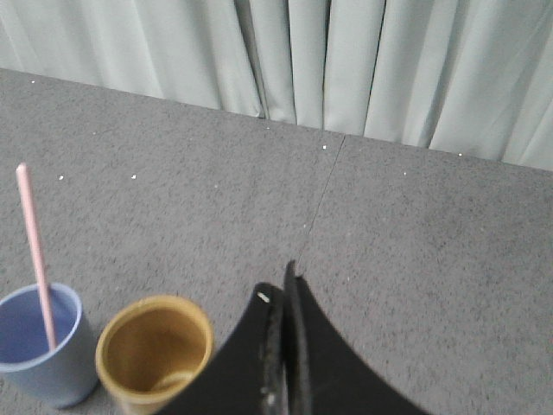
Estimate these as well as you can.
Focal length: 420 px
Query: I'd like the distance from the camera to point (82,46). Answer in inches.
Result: 31.5
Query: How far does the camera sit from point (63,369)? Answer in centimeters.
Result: 34.3
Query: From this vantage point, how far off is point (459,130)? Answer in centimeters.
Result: 67.4
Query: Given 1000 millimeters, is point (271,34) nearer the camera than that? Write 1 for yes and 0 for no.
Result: 1
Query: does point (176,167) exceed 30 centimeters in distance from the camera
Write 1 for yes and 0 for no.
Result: 1
